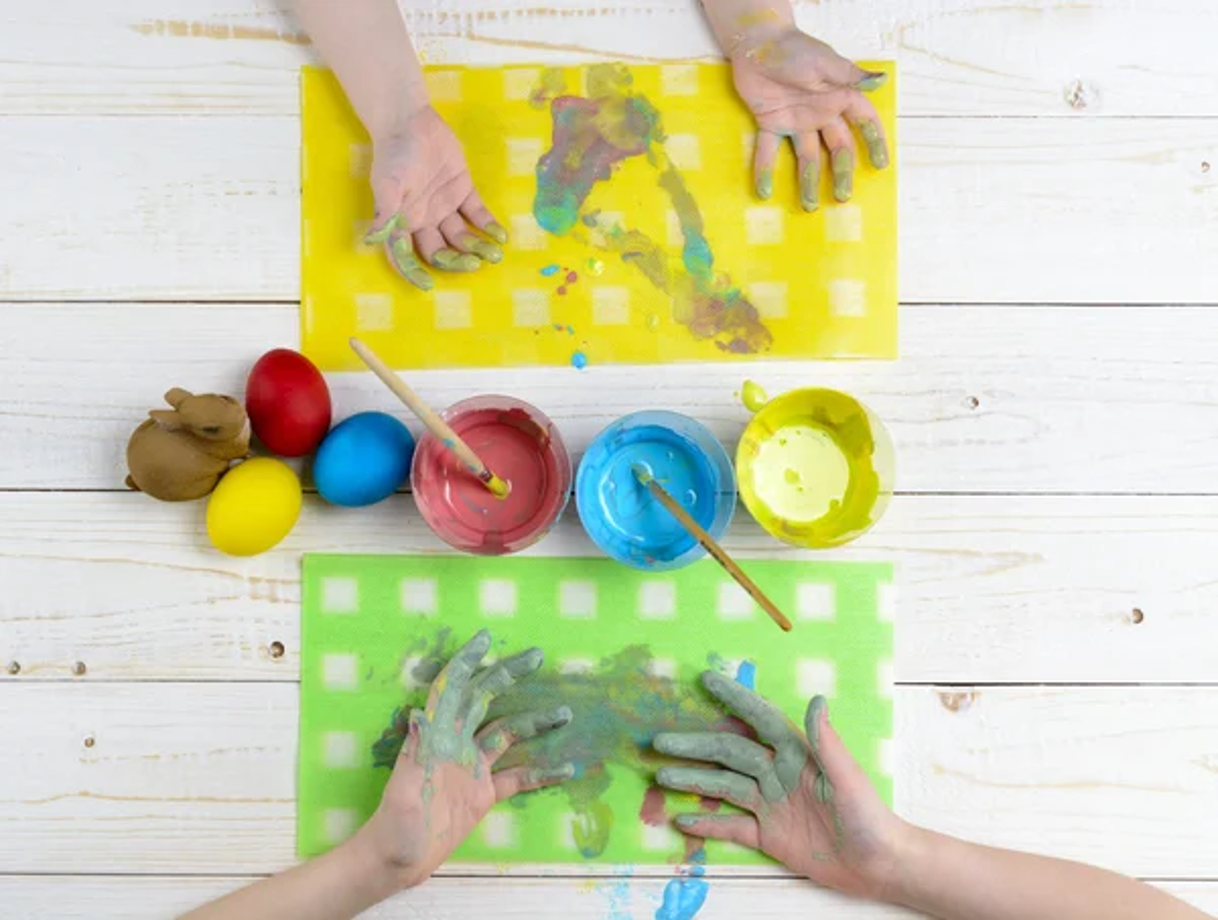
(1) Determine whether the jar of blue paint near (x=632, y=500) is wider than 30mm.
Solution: yes
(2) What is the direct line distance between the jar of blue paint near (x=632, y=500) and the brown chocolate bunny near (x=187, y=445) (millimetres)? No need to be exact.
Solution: 233
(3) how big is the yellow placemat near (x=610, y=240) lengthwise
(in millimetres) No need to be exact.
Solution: 321
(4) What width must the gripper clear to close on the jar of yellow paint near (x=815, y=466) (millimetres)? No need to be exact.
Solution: 84
